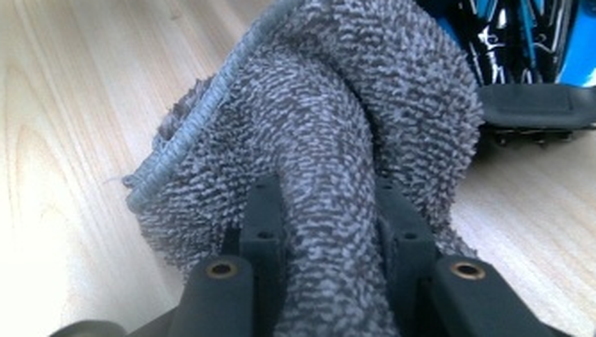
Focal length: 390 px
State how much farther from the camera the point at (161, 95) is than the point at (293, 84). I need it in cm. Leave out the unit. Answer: 7
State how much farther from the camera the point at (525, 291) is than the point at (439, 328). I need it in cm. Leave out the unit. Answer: 5
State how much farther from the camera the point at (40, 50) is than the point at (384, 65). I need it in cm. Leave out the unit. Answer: 10
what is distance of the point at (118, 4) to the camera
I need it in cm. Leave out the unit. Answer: 19
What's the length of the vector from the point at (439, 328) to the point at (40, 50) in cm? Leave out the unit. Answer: 21
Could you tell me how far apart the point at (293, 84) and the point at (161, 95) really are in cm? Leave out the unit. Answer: 9
